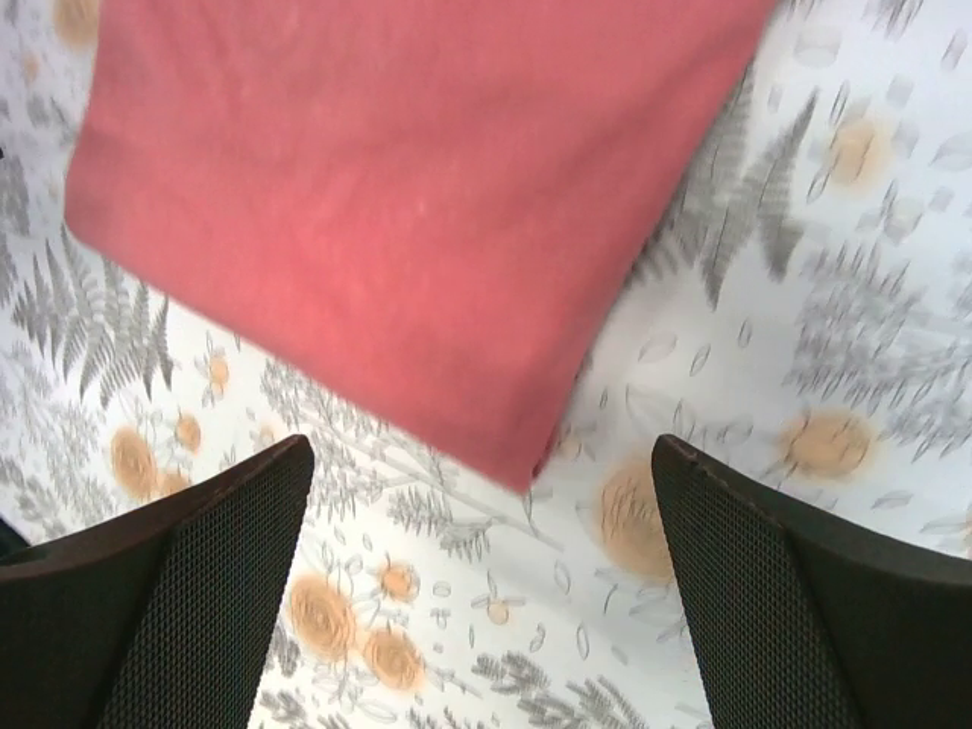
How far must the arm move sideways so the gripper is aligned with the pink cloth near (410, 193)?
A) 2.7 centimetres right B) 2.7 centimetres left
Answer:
B
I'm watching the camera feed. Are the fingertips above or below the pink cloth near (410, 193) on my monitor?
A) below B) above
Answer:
A
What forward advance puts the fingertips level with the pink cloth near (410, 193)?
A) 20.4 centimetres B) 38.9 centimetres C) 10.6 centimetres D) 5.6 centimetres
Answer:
C
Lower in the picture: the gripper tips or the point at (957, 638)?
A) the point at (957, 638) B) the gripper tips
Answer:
A
